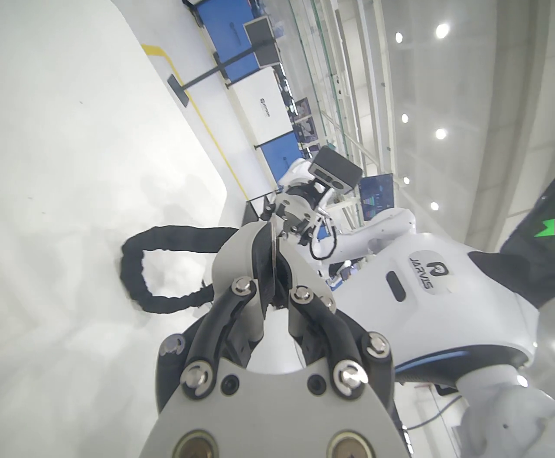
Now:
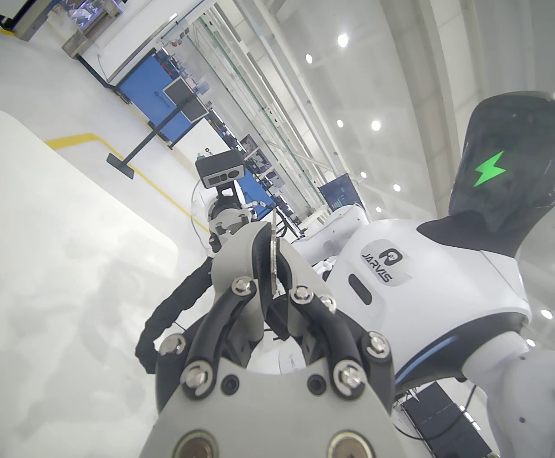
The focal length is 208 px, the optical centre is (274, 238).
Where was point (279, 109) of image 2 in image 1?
[348, 82]
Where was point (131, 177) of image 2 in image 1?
[185, 104]
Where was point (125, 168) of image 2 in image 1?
[182, 94]
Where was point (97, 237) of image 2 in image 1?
[170, 158]
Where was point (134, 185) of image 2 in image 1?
[184, 115]
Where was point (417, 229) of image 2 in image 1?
[468, 254]
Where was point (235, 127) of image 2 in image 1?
[295, 85]
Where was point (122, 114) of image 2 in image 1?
[193, 36]
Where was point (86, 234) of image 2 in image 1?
[162, 152]
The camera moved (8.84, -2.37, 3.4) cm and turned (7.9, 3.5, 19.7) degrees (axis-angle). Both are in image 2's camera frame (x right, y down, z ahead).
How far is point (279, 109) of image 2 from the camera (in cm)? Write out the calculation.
In image 1: (348, 82)
Lens distortion: too large to triangulate
Estimated depth ≈ 554.1 cm
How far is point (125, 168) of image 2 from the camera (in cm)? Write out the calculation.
In image 1: (182, 94)
Lens distortion: too large to triangulate
Estimated depth ≈ 226.4 cm
